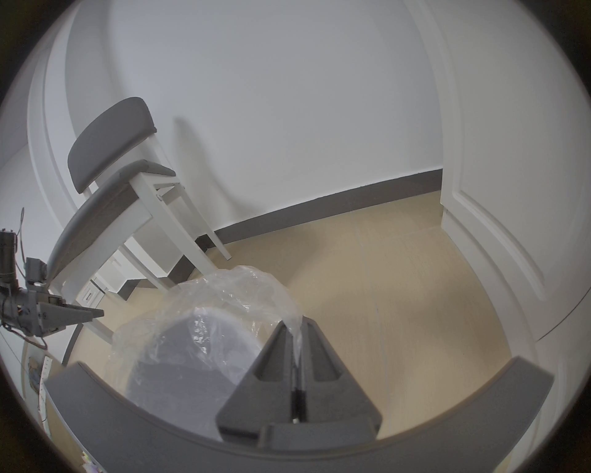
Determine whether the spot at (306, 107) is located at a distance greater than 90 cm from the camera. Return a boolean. False
